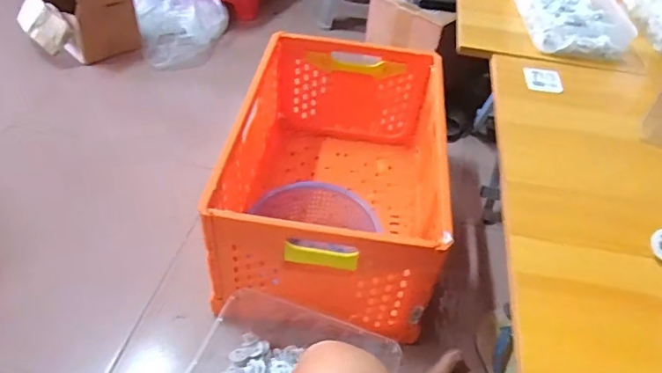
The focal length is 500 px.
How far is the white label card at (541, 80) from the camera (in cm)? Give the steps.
Edge pixels: (524, 78), (562, 82)
Physical span: about 5.6 cm
Span in pixels = sqrt((562 - 524)^2 + (82 - 78)^2) = 38 px
Distance = focal length * physical span / span in pixels = 500 * 5.6 / 38 = 73.7 cm
